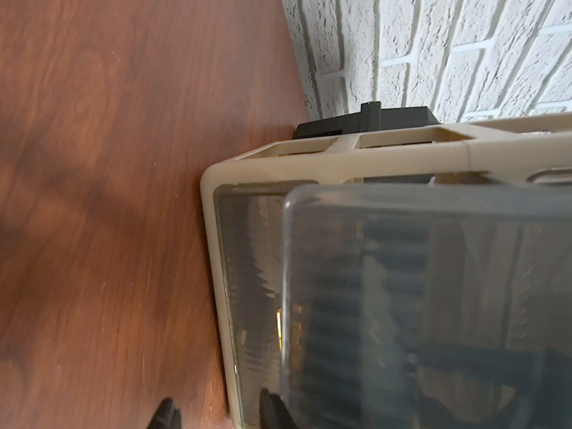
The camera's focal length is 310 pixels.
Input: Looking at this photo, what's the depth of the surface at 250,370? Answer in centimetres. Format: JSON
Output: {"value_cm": 22.6}
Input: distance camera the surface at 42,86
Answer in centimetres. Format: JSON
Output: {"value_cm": 9.4}
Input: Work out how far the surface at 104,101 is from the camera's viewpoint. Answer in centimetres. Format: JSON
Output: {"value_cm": 12.0}
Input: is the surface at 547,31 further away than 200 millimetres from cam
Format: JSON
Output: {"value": true}
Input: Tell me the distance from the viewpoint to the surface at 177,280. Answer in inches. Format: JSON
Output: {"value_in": 6.8}
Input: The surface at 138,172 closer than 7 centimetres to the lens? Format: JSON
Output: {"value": false}
